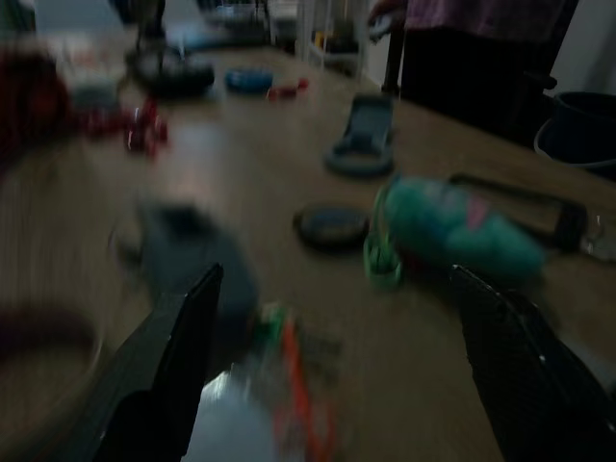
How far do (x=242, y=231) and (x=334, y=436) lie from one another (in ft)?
0.542

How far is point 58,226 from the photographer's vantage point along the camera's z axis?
0.291m

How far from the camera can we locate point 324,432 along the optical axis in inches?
6.53

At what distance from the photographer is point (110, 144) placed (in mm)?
414

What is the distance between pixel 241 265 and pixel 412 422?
0.118m

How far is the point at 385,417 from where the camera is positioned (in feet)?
0.571

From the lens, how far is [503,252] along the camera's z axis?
0.223 meters

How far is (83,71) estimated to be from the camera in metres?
0.622

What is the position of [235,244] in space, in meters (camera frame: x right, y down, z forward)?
(-0.043, 0.008, 0.229)

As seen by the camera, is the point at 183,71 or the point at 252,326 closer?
the point at 252,326

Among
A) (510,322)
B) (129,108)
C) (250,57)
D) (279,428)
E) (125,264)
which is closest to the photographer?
(510,322)

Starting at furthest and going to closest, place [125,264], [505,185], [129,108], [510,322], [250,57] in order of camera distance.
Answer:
1. [250,57]
2. [129,108]
3. [505,185]
4. [125,264]
5. [510,322]

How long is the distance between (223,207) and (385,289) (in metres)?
0.150

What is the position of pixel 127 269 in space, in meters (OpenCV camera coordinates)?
(-0.119, 0.024, 0.253)

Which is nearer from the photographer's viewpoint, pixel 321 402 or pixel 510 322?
pixel 510 322

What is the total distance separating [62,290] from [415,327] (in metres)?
0.214

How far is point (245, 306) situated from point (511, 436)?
5.81 inches

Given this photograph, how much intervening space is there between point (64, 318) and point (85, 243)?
74 mm

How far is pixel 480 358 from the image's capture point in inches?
3.56

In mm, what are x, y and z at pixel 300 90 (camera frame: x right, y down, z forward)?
(-11, -219, 597)

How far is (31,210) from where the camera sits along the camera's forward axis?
1.013 feet

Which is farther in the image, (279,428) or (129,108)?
(129,108)

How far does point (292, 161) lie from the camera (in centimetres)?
39.3
